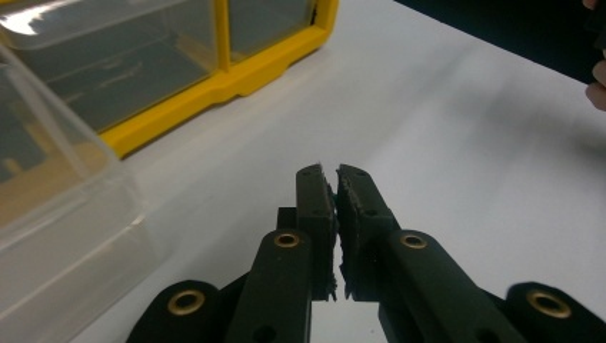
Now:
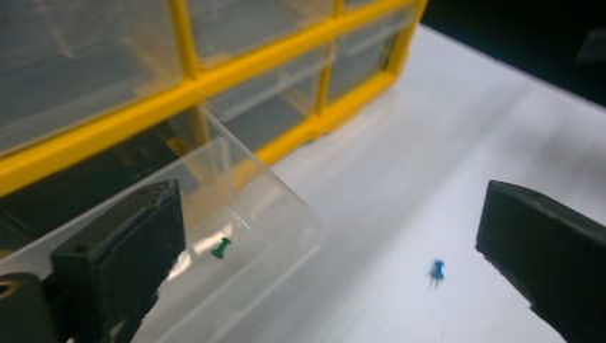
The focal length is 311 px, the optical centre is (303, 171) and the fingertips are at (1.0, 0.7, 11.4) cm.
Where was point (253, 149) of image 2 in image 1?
[134, 108]
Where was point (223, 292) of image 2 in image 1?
out of view
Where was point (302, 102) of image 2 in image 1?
[205, 56]
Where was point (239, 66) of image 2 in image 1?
out of view
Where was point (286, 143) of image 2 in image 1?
[182, 103]
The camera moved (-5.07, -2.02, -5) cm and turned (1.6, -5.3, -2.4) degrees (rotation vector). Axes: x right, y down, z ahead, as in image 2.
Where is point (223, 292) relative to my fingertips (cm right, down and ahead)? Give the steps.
In image 1: out of view, so can't triangulate
Depth by eye: about 12.1 cm
Right of the camera = (x - centre x) * depth / focal length = (223 - 303) * 12.1 / 311 = -3.1 cm
Down from the camera = (y - centre y) * depth / focal length = (292 - 171) * 12.1 / 311 = 4.7 cm
Offset = (right, down, depth) - fingertips = (-3.1, 4.7, 12.1) - (1.0, 0.7, 11.4) = (-4.1, 4.0, 0.7) cm
Would the fingertips close on that exact spot? no
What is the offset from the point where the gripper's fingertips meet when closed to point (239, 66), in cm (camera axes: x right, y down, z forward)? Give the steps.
In image 1: out of view, so can't triangulate
Depth by eye: about 18.7 cm
Right of the camera = (x - centre x) * depth / focal length = (239 - 303) * 18.7 / 311 = -3.8 cm
Down from the camera = (y - centre y) * depth / focal length = (66 - 171) * 18.7 / 311 = -6.3 cm
Offset = (right, down, depth) - fingertips = (-3.8, -6.3, 18.7) - (1.0, 0.7, 11.4) = (-4.8, -7.0, 7.3) cm
Would the fingertips close on that exact spot? no
